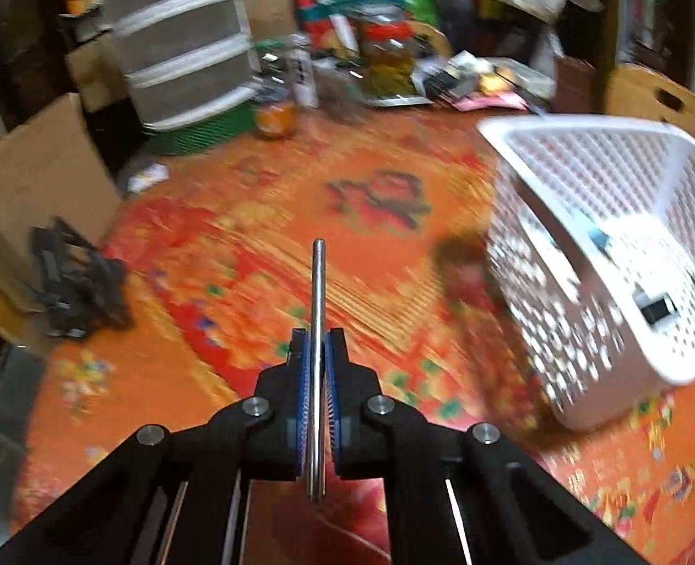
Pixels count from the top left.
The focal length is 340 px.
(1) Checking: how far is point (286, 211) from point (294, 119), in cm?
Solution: 22.9 cm.
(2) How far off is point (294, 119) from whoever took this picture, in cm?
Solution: 51.1 cm.
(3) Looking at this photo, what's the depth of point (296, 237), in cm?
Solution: 34.8 cm.
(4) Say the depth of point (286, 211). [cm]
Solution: 38.0 cm.
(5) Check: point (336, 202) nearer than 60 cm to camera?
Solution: Yes.
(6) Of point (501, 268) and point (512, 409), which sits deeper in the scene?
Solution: Point (501, 268).
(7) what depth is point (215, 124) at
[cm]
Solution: 50.9 cm.
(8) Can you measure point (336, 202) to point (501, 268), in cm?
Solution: 20.6 cm.
